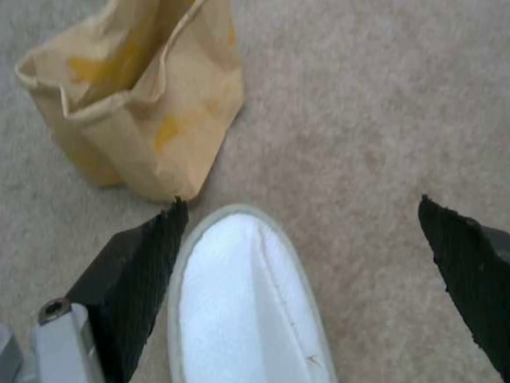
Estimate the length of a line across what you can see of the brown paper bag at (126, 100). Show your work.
Physical size ≈ 16.1 cm
Opposite edges: (34, 100), (242, 100)
Apparent size = 242 - 34 = 208 px
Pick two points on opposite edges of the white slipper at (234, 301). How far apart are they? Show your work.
Physical size ≈ 10.5 cm
Opposite edges: (168, 303), (314, 299)
Apparent size = sqrt((314 - 168)^2 + (303 - 299)^2) = 146 px
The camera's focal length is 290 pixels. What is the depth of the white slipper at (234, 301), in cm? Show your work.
Distance from the camera = focal length * physical size / apparent size = 290 * 10.5 / 146 = 20.9 cm
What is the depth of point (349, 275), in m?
0.258
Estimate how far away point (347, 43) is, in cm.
37.9
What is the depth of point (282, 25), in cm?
35.5
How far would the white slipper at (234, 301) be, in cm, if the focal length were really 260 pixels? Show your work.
Distance from the camera = focal length * physical size / apparent size = 260 * 10.5 / 146 = 18.7 cm
